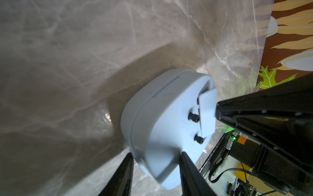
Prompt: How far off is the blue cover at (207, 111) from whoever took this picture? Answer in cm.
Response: 10.1 cm

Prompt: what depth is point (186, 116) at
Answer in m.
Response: 0.085 m

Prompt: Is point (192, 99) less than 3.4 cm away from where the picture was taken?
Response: No

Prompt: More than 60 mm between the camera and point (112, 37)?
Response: Yes

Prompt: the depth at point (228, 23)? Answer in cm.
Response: 17.3 cm

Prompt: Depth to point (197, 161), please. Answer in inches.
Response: 9.2 in

